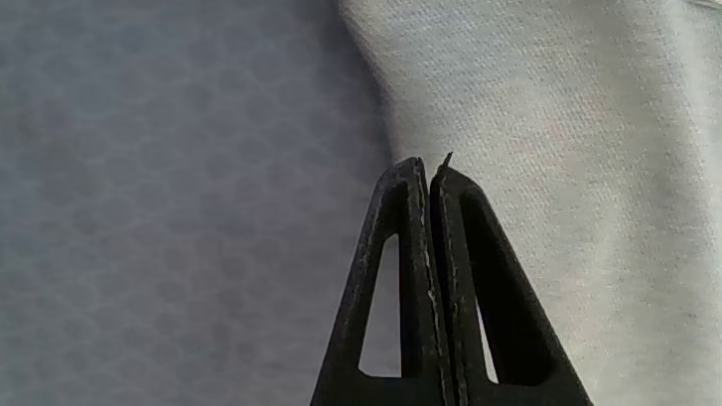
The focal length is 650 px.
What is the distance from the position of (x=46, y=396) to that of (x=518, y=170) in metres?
0.13

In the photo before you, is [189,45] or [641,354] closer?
[189,45]

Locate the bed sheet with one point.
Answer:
(31, 186)

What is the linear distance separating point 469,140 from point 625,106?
4.1 centimetres

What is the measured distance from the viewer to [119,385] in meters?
0.16

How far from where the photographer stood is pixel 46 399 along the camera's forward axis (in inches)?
6.29

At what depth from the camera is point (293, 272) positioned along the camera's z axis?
0.15 meters

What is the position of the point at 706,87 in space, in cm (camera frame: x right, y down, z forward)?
(8.5, -2.8, 15.5)

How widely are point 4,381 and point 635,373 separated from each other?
0.572 ft

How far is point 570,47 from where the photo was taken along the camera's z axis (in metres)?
0.14

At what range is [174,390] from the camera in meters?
0.16

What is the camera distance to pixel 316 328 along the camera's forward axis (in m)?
0.16

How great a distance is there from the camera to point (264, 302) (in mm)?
156

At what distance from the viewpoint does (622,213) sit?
16.5 centimetres

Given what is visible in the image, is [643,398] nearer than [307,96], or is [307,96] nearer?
[307,96]

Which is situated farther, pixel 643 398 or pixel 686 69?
pixel 643 398

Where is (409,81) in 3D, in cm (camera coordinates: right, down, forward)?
(1.0, -2.5, 13.3)

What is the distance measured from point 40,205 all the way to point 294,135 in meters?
0.06
